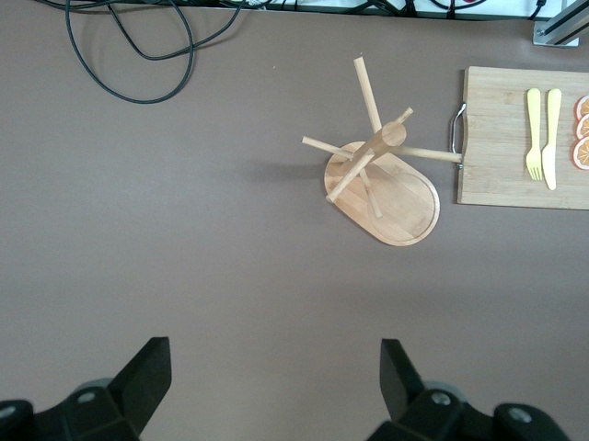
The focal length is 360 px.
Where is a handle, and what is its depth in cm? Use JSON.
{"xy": [555, 96], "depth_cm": 61.6}
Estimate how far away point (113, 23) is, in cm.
62.0
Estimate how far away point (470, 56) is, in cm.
63.3
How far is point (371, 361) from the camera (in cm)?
64.4
